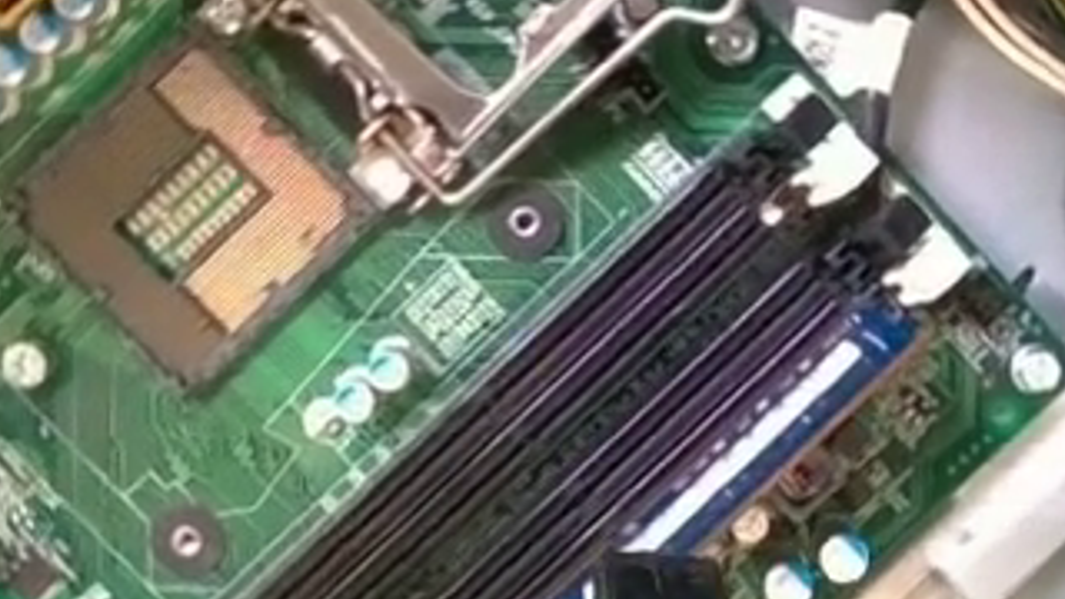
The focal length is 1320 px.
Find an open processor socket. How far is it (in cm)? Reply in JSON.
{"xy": [198, 207], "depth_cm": 20.7}
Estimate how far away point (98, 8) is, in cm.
20.1
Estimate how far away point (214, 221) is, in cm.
20.7
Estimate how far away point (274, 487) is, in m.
0.211
